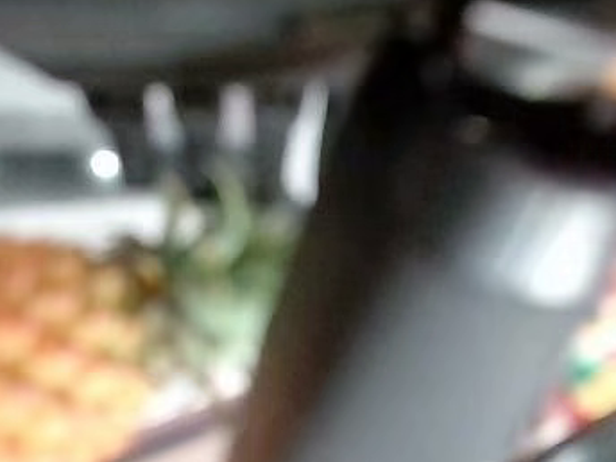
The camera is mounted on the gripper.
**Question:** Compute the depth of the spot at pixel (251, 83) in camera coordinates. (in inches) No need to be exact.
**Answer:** The range from the camera to the spot at pixel (251, 83) is 5 inches.

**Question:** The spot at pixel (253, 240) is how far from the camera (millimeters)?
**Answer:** The range from the camera to the spot at pixel (253, 240) is 188 millimeters.

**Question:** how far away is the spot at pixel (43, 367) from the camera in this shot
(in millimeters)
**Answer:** The z-distance from the camera to the spot at pixel (43, 367) is 152 millimeters.

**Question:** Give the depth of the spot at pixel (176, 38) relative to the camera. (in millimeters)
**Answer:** The camera is separated from the spot at pixel (176, 38) by 107 millimeters.

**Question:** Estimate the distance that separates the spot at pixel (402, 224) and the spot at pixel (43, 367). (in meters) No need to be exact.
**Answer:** Between the spot at pixel (402, 224) and the spot at pixel (43, 367), the distance is 0.11 meters.

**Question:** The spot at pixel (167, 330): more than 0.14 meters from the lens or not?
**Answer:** Yep.

